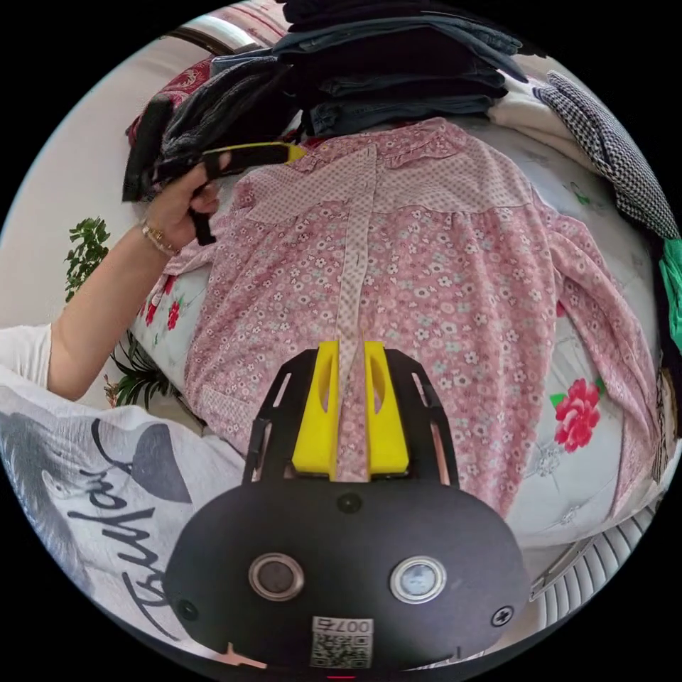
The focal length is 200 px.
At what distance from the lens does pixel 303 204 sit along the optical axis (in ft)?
0.98

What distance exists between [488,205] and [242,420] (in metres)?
0.45

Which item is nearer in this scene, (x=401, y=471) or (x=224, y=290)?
(x=401, y=471)

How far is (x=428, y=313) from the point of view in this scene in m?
0.20

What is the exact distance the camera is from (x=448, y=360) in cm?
18.8

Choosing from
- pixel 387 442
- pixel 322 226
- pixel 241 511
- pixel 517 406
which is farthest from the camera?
pixel 322 226

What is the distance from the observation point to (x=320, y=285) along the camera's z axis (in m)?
0.26

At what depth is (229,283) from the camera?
0.34m

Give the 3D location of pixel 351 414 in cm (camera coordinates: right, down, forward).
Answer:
(1.0, 7.6, 21.8)

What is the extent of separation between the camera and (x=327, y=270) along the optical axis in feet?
0.84

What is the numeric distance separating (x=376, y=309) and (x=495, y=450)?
0.21m

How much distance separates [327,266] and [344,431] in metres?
0.21

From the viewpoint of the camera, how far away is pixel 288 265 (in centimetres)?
28.6

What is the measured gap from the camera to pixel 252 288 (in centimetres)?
31.1

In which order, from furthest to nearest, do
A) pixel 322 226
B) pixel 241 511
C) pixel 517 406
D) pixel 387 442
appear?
pixel 322 226 > pixel 517 406 > pixel 387 442 > pixel 241 511

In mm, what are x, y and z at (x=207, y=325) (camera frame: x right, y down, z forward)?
(-270, -45, 346)

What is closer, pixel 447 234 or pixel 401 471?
pixel 401 471

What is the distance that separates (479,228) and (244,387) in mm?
388

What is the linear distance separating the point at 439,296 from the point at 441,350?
59mm

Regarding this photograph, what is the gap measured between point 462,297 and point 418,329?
2.35 inches

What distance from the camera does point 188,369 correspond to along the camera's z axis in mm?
360

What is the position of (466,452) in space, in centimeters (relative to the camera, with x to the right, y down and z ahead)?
(13.0, 10.9, 16.8)

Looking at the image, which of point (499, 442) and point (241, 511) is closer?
point (241, 511)
